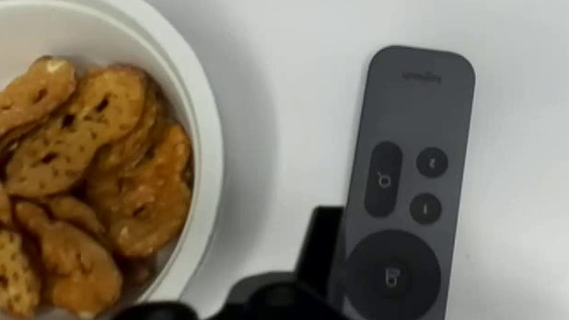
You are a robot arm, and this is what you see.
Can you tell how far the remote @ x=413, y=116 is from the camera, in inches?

Approximately 11.0 in.

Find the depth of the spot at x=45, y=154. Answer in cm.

I'd estimate 26.9 cm.

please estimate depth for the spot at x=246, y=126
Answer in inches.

11.7 in, roughly.

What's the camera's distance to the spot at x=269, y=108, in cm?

Its depth is about 29.5 cm.

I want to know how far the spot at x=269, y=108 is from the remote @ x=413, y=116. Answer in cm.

It comes to 6.2 cm.

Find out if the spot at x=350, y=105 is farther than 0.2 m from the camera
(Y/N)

Y

